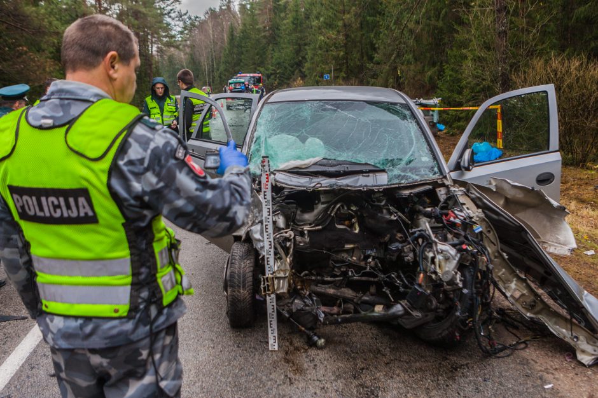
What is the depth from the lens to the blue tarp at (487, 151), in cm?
454.7
